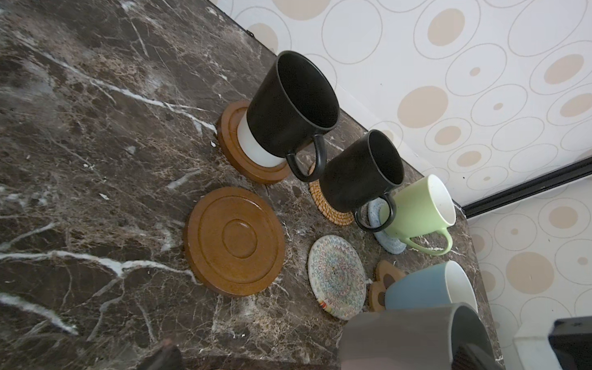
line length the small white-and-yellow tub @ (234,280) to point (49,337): Not in this picture.
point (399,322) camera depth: 0.224 m.
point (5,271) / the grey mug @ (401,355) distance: 0.283 m.
